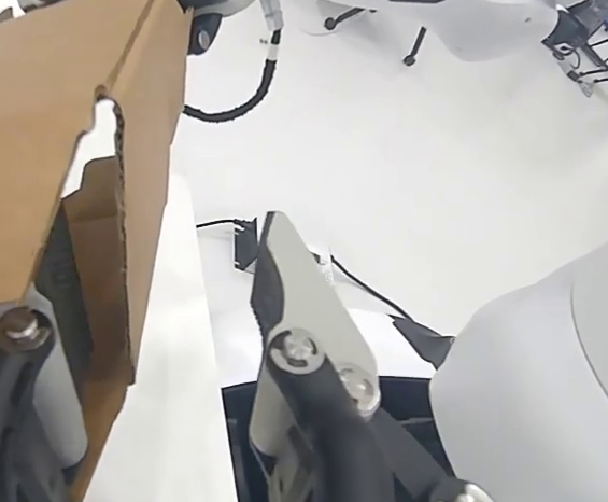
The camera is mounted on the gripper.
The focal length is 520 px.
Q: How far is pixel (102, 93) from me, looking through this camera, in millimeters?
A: 91mm
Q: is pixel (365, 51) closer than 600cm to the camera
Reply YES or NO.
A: YES
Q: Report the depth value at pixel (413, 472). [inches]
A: 3.1in
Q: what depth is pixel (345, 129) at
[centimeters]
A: 216.5cm
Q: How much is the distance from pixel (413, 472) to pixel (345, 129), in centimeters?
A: 215.5cm
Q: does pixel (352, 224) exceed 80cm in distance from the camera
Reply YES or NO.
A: YES
